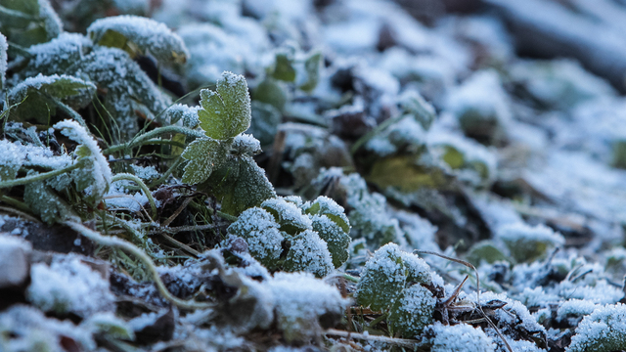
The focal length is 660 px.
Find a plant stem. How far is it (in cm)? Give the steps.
Pixel: (142, 257)
Opposite edges: (64, 222), (206, 308)
Size in the image = √((206 − 64)² + (308 − 222)²) = 166 px
Actual size ≈ 4.8 cm
Depth = focal length × actual size ÷ size in the image = 660 × 4.8 ÷ 166 = 19.1 cm
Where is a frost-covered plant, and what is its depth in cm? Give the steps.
Pixel: (227, 149)
Opposite edges: (222, 74), (235, 213)
Size in the image = √((235 − 222)² + (213 − 74)²) = 140 px
Actual size ≈ 4.7 cm
Depth = focal length × actual size ÷ size in the image = 660 × 4.7 ÷ 140 = 22.2 cm
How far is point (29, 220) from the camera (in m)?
0.204
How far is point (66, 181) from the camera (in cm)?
20.3
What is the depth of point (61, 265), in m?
0.185
